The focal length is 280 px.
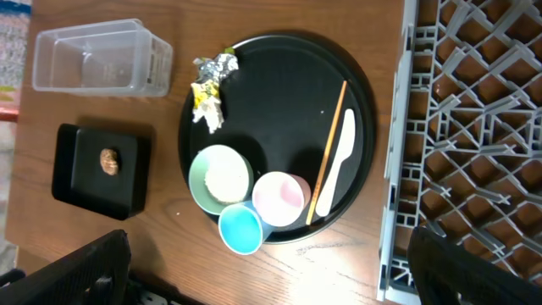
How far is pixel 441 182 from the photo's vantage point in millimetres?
383

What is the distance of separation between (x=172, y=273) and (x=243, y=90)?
402 millimetres

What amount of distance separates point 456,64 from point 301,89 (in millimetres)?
223

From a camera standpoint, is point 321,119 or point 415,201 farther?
point 321,119

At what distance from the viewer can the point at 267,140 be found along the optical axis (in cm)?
49.1

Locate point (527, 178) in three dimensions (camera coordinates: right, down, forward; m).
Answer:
(0.329, 0.034, 0.346)

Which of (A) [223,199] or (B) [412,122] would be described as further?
(A) [223,199]

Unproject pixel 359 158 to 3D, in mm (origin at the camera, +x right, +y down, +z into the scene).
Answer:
(141, 10, 424)

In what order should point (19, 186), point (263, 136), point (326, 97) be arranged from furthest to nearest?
1. point (19, 186)
2. point (263, 136)
3. point (326, 97)

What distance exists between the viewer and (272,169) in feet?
1.592

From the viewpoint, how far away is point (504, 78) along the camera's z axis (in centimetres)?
35.3

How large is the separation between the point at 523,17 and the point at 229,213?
47.6 centimetres

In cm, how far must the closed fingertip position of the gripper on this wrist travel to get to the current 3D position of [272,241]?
39.6

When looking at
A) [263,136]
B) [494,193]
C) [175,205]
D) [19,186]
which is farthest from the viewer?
[19,186]

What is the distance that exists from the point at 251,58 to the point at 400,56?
0.828 ft

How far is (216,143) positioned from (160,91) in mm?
166

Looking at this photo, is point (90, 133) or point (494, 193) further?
point (90, 133)

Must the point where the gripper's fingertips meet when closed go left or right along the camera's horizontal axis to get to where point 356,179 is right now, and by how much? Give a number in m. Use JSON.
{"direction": "right", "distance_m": 0.136}

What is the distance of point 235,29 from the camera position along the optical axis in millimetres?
528

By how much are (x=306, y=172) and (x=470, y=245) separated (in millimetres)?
246

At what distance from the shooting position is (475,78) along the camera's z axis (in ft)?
1.212

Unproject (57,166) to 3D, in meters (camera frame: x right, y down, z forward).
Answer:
(-0.520, 0.037, 0.669)

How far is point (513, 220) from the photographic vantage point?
1.146 feet

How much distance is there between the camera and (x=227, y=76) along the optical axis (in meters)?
0.524

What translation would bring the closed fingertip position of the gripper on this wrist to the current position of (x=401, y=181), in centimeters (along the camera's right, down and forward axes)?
(19.5, 1.0, 30.6)

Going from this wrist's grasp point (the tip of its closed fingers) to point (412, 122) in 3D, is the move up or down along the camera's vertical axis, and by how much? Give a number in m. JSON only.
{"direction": "up", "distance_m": 0.076}

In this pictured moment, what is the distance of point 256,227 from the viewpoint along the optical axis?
428mm
